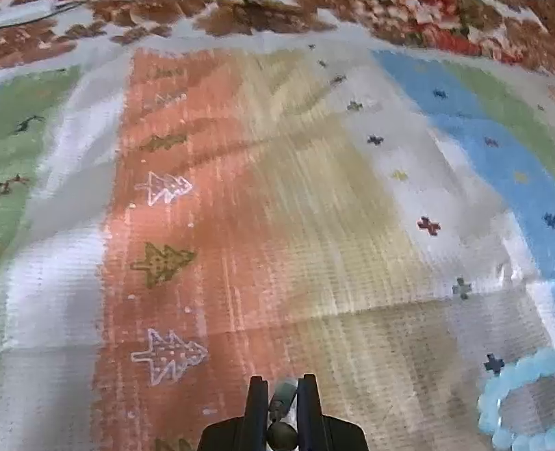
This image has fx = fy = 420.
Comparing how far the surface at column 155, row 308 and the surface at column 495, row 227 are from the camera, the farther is the surface at column 495, row 227.
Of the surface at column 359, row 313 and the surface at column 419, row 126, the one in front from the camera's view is the surface at column 359, row 313.
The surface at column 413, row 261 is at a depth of 27.5 centimetres.
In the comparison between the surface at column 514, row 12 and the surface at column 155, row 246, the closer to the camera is the surface at column 155, row 246.
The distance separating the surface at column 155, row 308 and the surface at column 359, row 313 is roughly 12.2 centimetres.
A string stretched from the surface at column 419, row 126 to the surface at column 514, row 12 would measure 65.6 centimetres.
